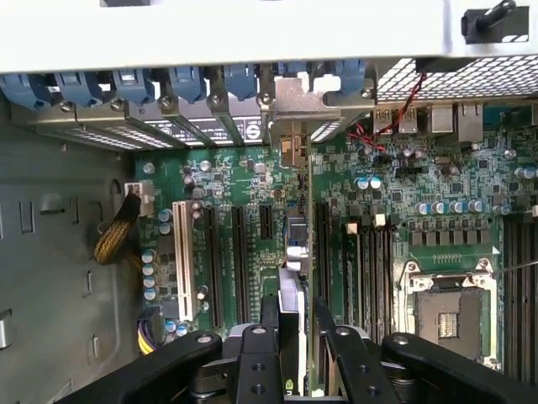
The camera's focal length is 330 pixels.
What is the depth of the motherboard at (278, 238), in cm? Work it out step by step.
True size ~ 27.6 cm
Endpoints: (140, 238), (505, 238)
Apparent size = 505 - 140 = 365 px
Distance = focal length * true size / apparent size = 330 * 27.6 / 365 = 25.0 cm
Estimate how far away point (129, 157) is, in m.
0.25
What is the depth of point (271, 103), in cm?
13.2
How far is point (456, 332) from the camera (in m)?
0.25
